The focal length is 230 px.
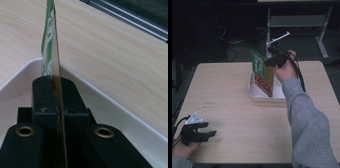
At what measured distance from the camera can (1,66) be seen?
339mm

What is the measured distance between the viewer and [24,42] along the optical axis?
362 mm

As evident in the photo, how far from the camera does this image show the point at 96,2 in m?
1.368

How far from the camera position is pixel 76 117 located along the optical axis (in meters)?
0.079

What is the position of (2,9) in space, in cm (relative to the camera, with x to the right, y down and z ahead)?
(-14.3, -13.5, 38.6)

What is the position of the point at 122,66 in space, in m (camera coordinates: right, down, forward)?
(0.056, -0.027, 0.368)

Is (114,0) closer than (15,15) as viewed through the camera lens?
No

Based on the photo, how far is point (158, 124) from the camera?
13.24 inches

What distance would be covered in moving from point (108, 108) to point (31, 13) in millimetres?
236

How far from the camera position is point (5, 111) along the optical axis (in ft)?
0.851

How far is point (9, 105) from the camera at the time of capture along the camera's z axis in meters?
0.258

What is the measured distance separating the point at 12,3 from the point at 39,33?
8.5 cm

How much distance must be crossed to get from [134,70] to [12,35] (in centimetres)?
19.9

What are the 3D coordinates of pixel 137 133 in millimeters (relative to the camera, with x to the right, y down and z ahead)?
(51, 49, 247)

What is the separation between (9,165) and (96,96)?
7.59 inches

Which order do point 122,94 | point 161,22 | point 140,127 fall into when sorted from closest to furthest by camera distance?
1. point 140,127
2. point 122,94
3. point 161,22

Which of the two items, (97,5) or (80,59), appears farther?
(97,5)

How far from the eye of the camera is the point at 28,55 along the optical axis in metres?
0.353

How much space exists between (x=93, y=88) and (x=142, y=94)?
0.131 metres

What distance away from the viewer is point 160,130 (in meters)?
0.333

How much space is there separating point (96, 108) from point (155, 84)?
5.39 inches

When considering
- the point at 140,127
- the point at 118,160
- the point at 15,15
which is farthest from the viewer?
the point at 15,15

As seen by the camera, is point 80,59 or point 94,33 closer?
point 80,59
